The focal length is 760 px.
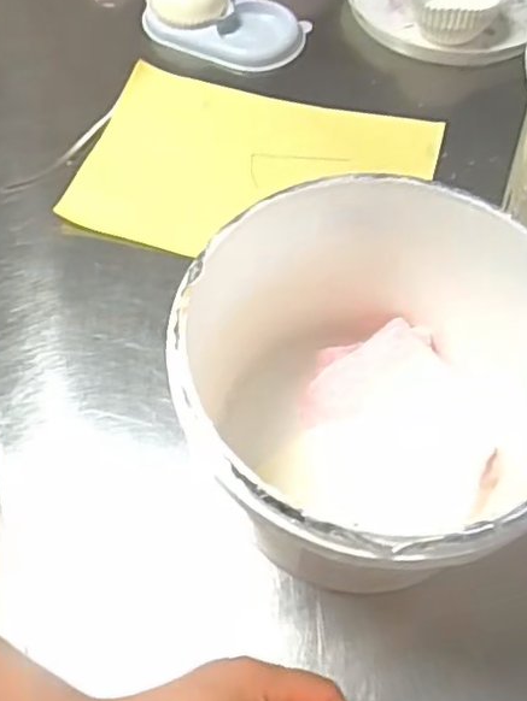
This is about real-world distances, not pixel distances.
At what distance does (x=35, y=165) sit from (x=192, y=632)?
0.36 m

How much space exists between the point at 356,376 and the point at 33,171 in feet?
0.98

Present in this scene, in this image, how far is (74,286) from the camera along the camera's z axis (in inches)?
20.74

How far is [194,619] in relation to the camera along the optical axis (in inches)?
17.20

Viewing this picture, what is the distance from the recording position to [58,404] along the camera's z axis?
483 mm

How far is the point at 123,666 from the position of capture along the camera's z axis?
1.403ft

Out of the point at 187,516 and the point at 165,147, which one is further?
the point at 165,147

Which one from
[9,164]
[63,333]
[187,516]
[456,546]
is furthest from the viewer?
[9,164]

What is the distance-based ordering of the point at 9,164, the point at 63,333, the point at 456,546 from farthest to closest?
1. the point at 9,164
2. the point at 63,333
3. the point at 456,546

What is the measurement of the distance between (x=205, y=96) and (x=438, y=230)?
0.29m

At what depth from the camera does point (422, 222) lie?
1.294 ft

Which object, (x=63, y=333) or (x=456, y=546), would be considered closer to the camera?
(x=456, y=546)

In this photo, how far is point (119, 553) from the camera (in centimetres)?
45.5

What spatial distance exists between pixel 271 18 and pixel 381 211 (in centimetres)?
31.9

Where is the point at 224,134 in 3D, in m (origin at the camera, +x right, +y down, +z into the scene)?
(-0.031, -0.173, 0.596)

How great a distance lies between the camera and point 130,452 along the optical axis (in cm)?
47.3

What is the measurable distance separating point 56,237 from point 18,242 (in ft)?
0.09

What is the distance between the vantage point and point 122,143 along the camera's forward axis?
1.906 ft

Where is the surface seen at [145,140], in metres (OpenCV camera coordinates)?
(-0.093, -0.166, 0.584)

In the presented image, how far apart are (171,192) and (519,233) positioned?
0.29 meters

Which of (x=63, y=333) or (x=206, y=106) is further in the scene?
(x=206, y=106)

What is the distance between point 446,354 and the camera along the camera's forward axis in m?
0.46

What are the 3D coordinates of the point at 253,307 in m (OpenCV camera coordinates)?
(-0.006, -0.026, 0.447)
